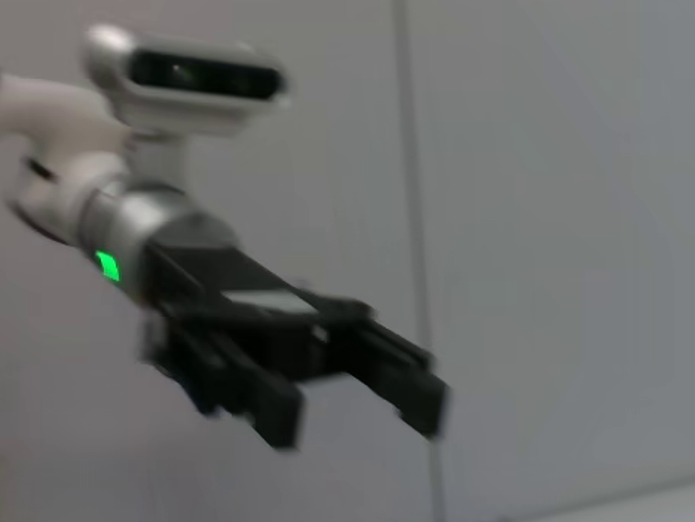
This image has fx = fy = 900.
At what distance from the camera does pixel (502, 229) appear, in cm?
85.9 centimetres
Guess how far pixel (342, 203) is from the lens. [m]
0.802 metres
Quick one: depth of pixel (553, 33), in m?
0.835 metres
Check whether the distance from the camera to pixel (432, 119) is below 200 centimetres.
Yes
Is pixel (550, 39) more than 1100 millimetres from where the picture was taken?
No
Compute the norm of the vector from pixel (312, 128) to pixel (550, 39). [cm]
24.3 centimetres
